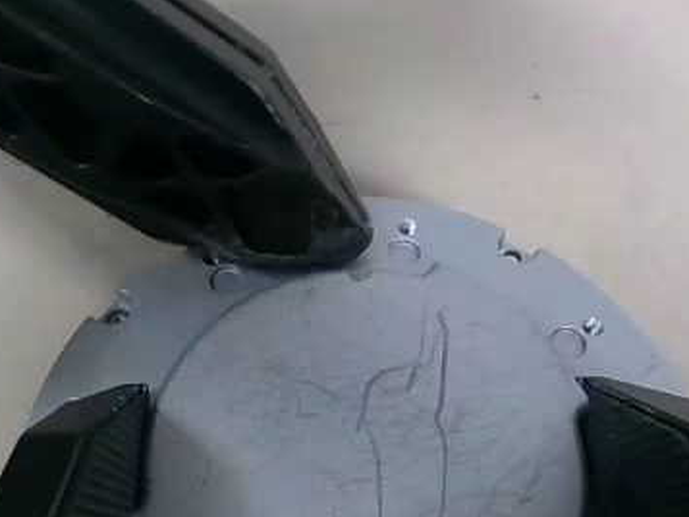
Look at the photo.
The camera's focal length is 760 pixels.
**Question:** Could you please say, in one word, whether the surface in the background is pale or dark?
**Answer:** Pale

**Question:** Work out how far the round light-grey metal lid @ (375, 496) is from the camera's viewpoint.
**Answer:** 9.0 cm

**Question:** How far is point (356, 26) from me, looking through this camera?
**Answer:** 17.8 cm

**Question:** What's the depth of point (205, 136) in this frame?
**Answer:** 9.4 cm

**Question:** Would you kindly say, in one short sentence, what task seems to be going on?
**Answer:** A gripper seems to be positioned at a round grey disc, perhaps to handle it.

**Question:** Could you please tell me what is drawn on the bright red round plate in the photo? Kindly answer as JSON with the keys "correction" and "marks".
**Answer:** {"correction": "The round plate is grey, not bright red.", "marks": "It has dark, irregular lines and fine scratches rather than a clear drawing."}

